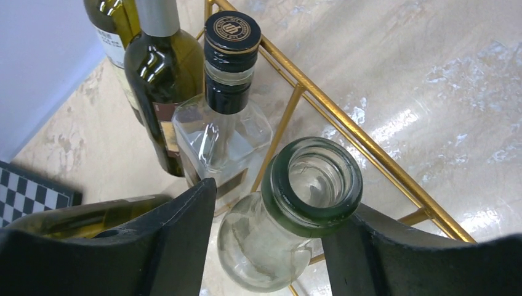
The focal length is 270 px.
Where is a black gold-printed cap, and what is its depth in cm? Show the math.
Location: (232, 31)
Opposite edges: (205, 40), (259, 42)
Size in pixels = √((259 - 205)² + (42 - 40)²) = 54 px
Physical size ≈ 2.7 cm
Distance = focal length × physical size / size in pixels = 270 × 2.7 / 54 = 13.5 cm
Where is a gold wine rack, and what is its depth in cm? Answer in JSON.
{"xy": [430, 212], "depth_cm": 11.5}
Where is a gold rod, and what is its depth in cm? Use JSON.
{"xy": [300, 89], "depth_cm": 14.1}
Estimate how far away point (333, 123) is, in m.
0.323
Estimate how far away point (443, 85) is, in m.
0.290
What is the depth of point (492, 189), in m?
0.272
